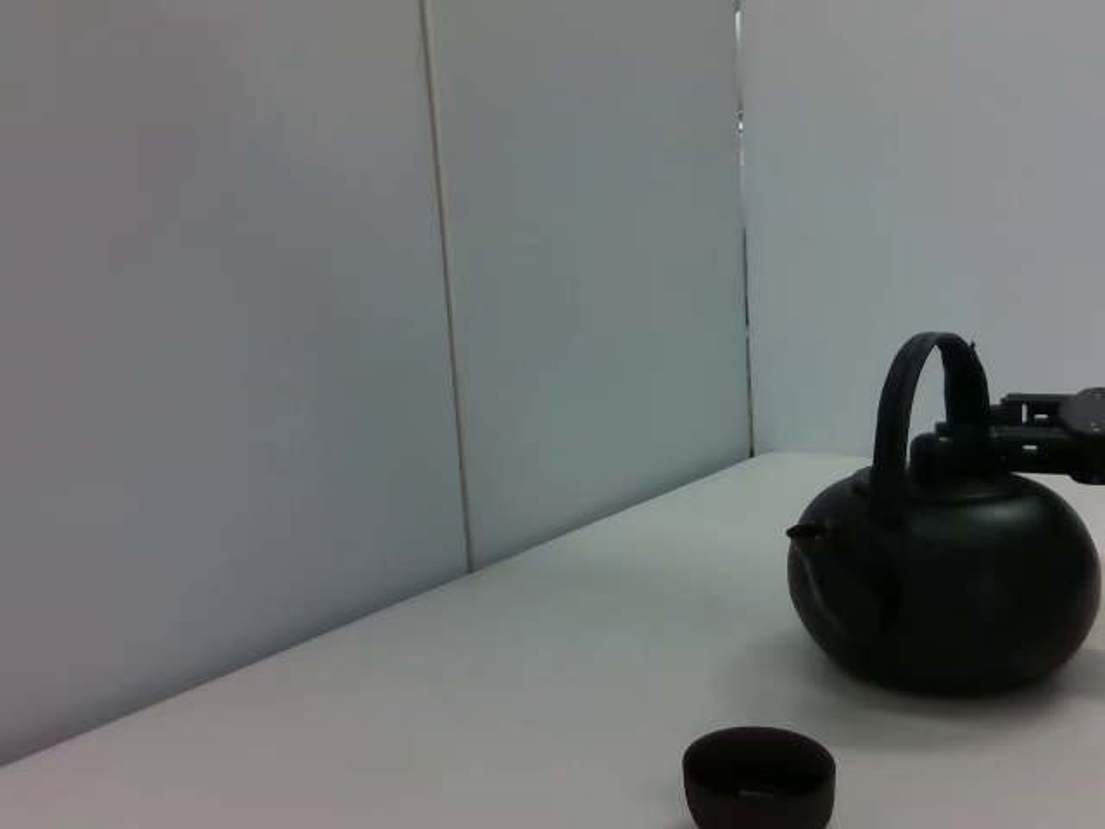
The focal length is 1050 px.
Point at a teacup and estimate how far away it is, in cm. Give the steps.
Location: (758, 779)
Edge pixels: (684, 778), (834, 778)
Size in the image = 834 - 684 = 150 px
True size ≈ 5.0 cm
Depth = focal length × true size / size in the image = 1050 × 5.0 / 150 = 35.0 cm
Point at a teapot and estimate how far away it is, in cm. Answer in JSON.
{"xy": [941, 579], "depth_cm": 43.3}
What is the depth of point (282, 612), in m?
0.58
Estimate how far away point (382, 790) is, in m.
0.42
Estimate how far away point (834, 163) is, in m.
0.90
